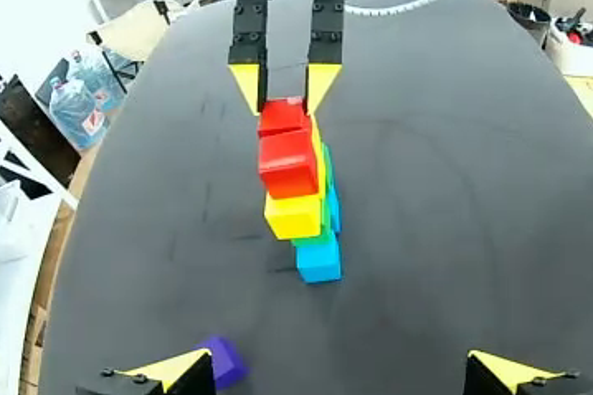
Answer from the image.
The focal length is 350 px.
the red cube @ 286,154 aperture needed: 1.4 in
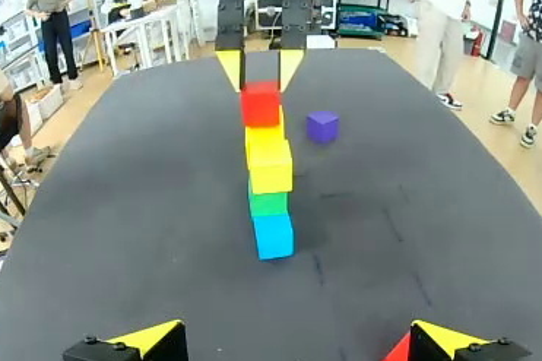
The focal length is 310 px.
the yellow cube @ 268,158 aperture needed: 1.2 in
